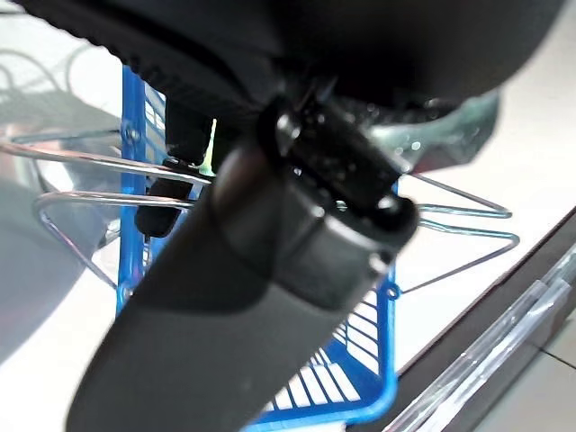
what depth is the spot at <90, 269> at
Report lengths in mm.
485
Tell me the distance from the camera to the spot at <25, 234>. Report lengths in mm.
432
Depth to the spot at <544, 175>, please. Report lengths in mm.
1055
